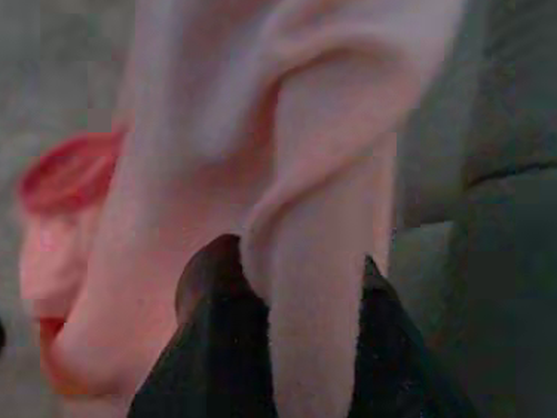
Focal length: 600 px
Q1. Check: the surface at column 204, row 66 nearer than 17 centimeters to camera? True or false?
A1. True

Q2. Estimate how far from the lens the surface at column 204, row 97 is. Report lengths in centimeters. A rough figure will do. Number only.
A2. 8

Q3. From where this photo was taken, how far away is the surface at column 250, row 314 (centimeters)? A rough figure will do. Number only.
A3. 7

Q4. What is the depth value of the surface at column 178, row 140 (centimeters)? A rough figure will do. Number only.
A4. 9

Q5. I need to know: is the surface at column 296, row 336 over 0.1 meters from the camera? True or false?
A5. False

